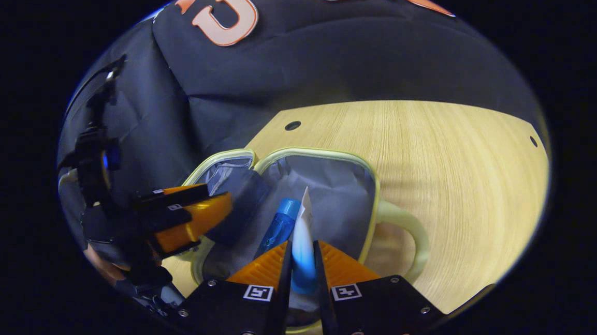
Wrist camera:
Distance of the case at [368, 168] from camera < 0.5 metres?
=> yes
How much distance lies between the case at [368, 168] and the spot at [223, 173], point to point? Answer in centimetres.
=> 34.0 centimetres
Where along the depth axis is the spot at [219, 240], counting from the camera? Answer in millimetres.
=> 242 millimetres
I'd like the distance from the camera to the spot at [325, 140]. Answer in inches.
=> 15.9 inches
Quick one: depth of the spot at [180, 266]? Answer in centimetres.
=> 23.2 centimetres
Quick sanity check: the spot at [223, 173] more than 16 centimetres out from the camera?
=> yes
